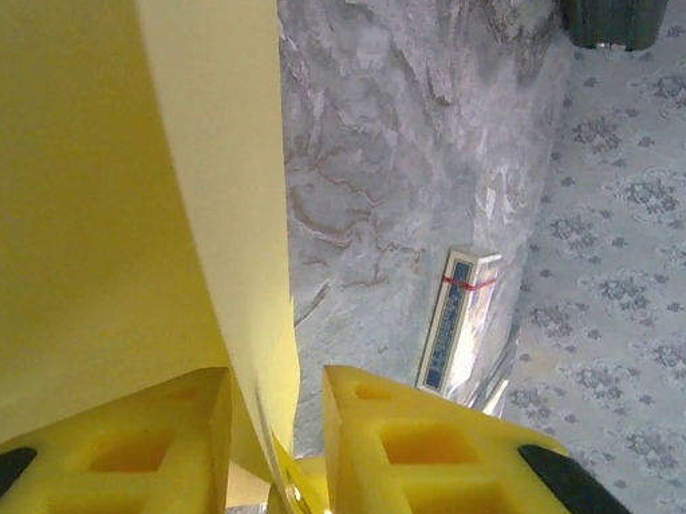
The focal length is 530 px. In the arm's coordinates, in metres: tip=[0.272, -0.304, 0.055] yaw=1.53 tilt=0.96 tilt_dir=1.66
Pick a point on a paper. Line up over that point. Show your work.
Paper: pixel (32, 170)
Where the gripper would land: (138, 329)
Error right in the picture ≈ -0.017 m
Error up in the picture ≈ 0.039 m
Picture right, in the arm's axes = (cos(yaw), sin(yaw)) = (cos(1.53), sin(1.53)) = (0.041, 0.999)
Picture up, in the arm's axes = (-sin(yaw), cos(yaw)) = (-0.999, 0.041)
Move = error right × picture right + error up × picture up = -0.017 × (0.041, 0.999) + 0.039 × (-0.999, 0.041) = (-0.040, -0.015) m
Goal = tip + move = (0.272, -0.304) + (-0.040, -0.015) = (0.232, -0.319) m
Length of the move = √((-0.040)² + (-0.015)²) = 0.043 m
Lined up before moving (within 0.02 m)? 0.043 ≥ 0.02, so no
